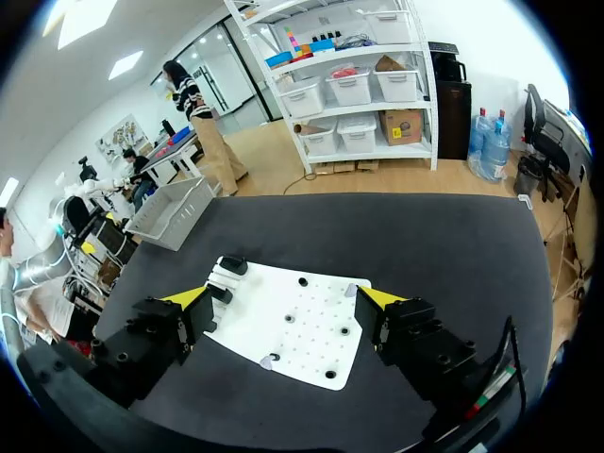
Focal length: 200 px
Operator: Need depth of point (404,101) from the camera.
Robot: 0.996 m
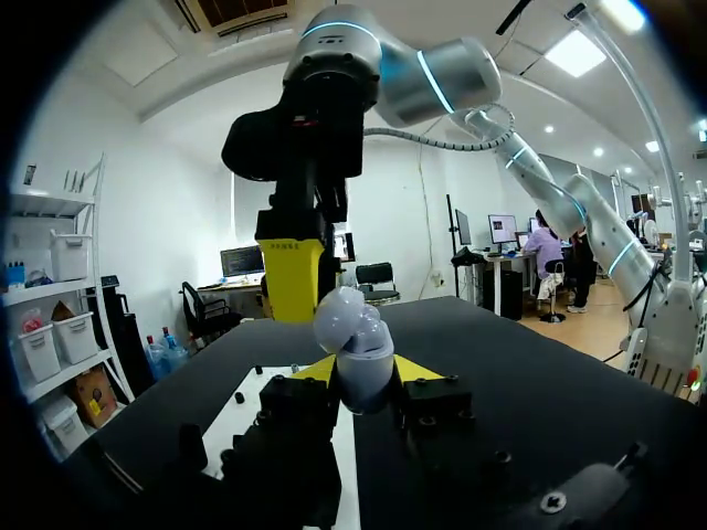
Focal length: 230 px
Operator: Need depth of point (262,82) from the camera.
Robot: 1.421 m
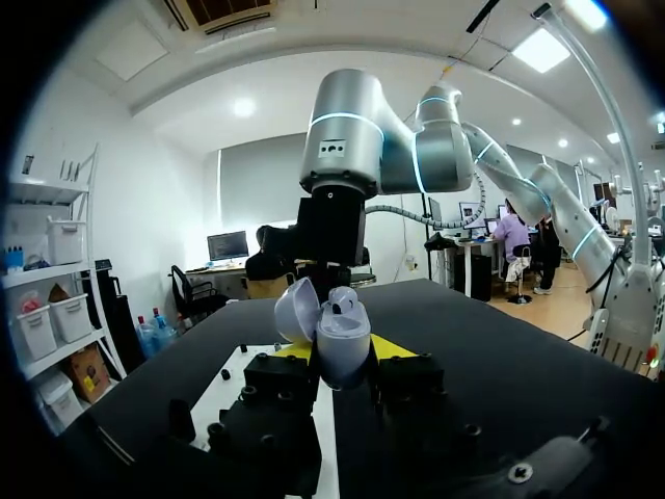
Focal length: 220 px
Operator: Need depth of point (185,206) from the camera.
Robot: 2.299 m
